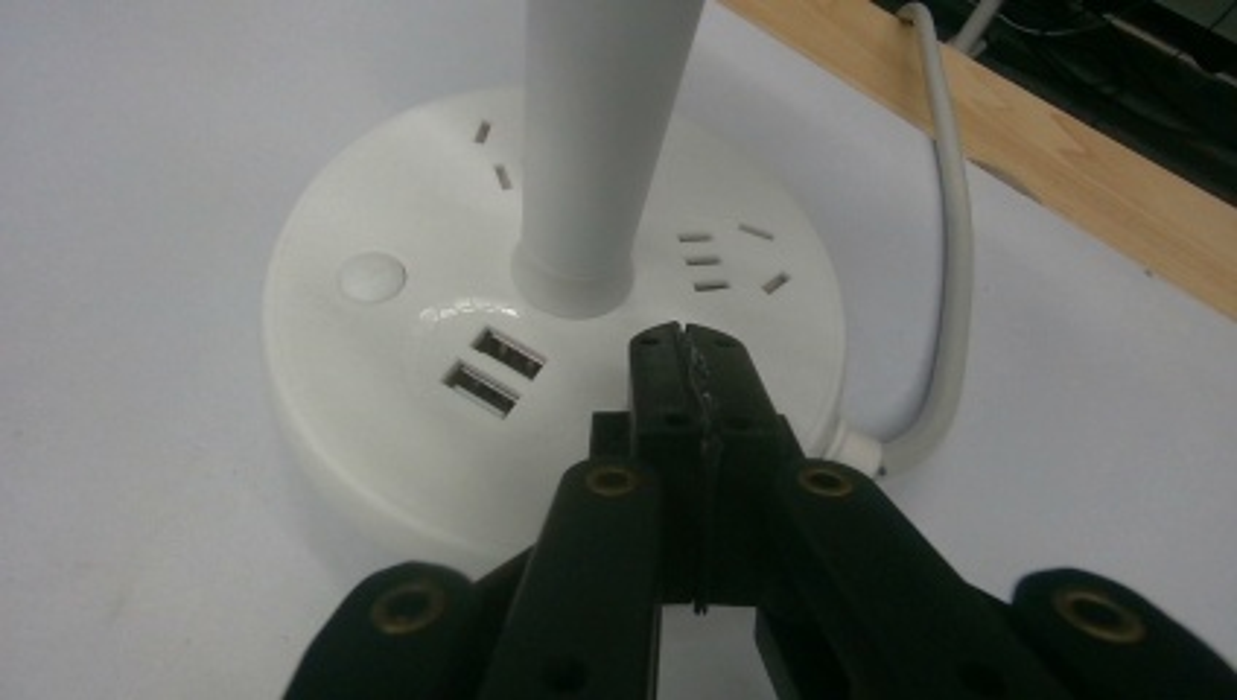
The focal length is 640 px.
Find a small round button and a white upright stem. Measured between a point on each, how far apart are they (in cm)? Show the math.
Small round button: pixel (369, 278), depth ≈ 11.9 cm
White upright stem: pixel (593, 161), depth ≈ 9.2 cm
Offset in the image plane ≈ 4.5 cm
Depth offset = 11.9 − 9.2 = 2.7 cm
Total distance = √(offset in the image plane² + depth offset²) = √(4.5² + 2.7²) = 5.2 cm
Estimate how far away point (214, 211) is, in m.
0.16
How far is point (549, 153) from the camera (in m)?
0.09
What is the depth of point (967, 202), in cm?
19.2
